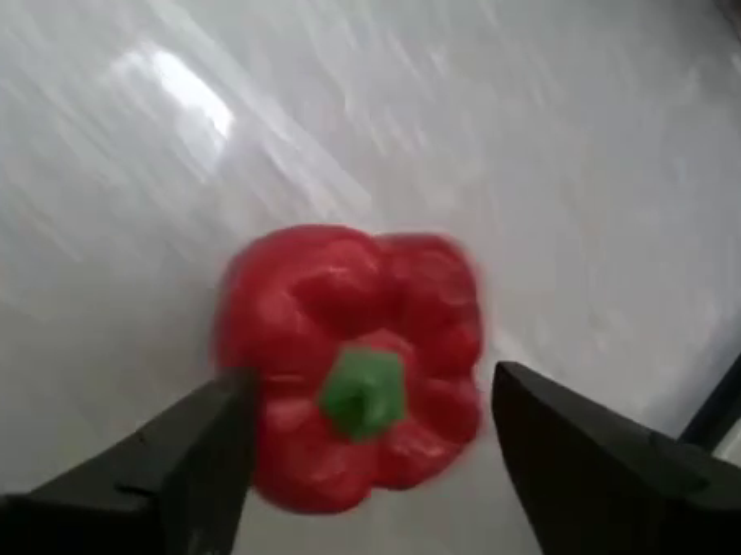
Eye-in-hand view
The z-distance from the camera to the red pepper at (x=352, y=367) is 11 centimetres.
